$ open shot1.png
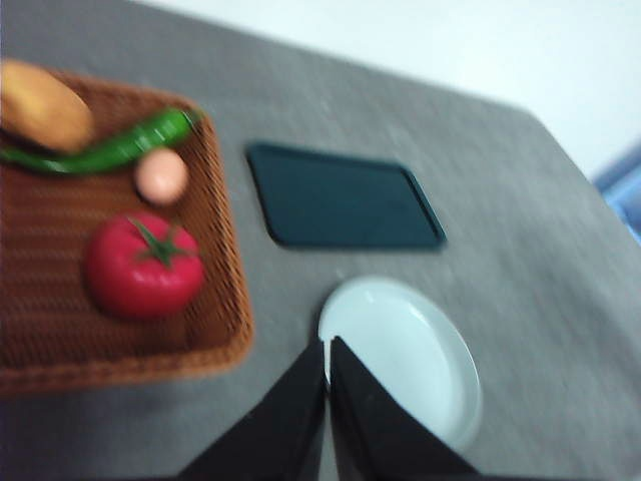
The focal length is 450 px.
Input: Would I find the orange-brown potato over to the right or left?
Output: Left.
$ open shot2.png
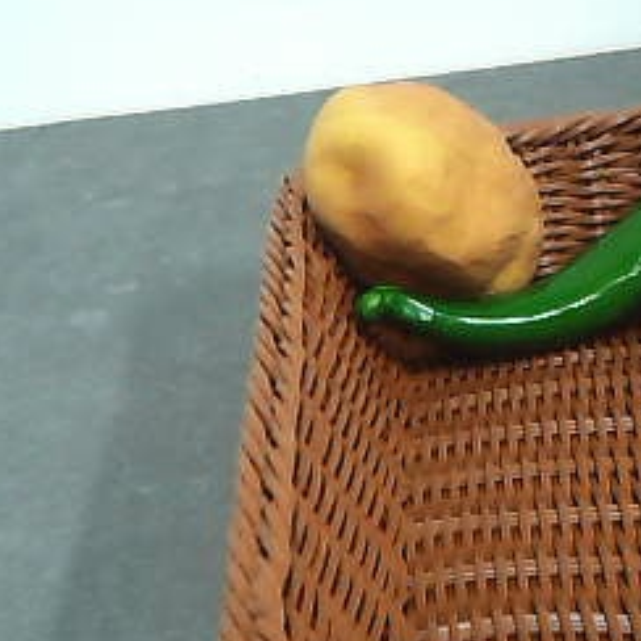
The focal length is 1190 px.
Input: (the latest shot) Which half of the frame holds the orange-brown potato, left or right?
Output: Right.
